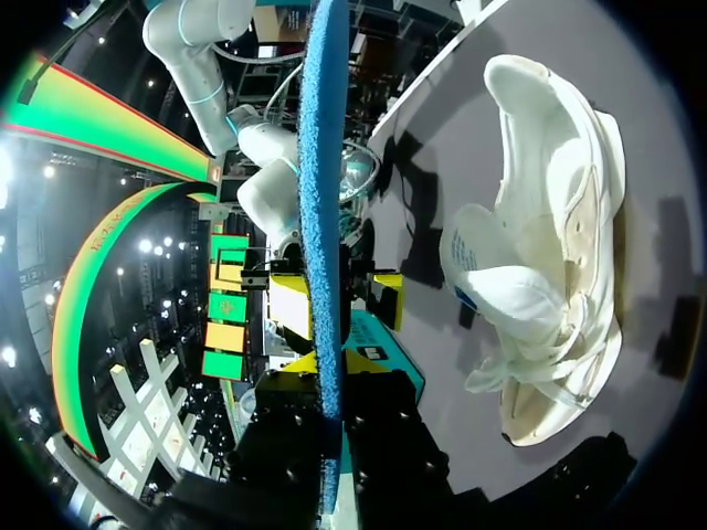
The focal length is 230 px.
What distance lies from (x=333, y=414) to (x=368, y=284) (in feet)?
0.475

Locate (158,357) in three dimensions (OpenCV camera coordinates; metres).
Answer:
(-5.009, 2.520, 4.420)

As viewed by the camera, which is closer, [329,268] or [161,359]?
[329,268]

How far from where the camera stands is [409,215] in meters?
0.485

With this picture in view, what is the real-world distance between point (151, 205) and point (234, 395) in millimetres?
5928

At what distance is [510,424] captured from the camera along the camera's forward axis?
113mm

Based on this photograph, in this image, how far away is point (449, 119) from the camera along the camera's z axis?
32.0 cm

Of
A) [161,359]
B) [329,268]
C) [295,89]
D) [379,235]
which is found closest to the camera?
[329,268]

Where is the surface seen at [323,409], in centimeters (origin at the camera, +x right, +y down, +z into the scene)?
(-0.7, 4.9, 6.7)

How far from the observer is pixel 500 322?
7.4 centimetres

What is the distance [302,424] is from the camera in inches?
2.42

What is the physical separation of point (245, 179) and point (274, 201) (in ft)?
6.703

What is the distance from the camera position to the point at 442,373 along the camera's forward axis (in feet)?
1.017

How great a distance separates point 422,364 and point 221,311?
7.233 metres

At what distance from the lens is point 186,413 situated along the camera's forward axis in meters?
4.899

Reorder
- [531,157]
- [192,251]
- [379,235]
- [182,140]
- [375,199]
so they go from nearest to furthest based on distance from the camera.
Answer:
[531,157], [379,235], [375,199], [182,140], [192,251]

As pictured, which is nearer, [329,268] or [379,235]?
[329,268]

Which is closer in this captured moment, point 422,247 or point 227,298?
point 422,247

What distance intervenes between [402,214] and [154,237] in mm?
6046

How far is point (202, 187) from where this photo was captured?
5.596 m

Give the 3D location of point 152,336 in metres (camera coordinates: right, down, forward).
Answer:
(-4.946, 1.875, 4.303)

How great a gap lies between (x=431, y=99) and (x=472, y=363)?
483 mm

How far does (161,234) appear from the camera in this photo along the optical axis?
4528 mm
